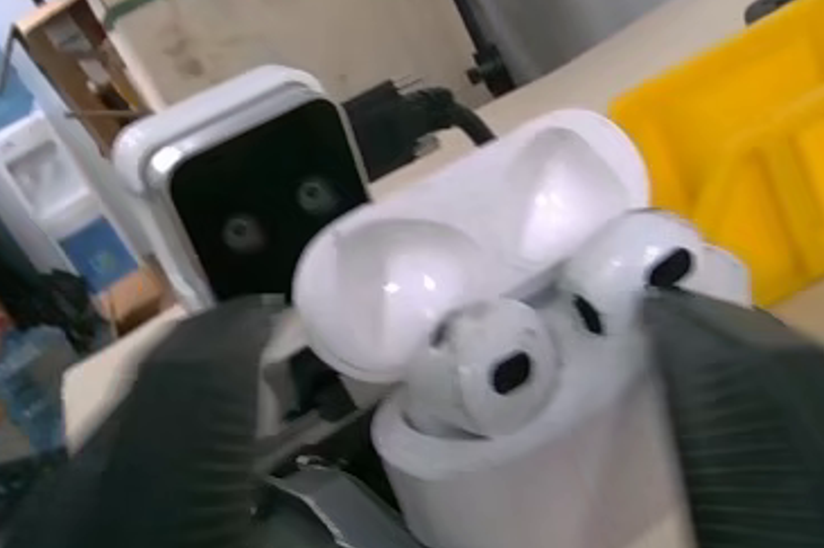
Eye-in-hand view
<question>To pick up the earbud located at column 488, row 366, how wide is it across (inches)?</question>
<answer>Best guess: 0.7in.</answer>
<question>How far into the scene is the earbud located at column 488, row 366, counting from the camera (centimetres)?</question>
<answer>10.0cm.</answer>
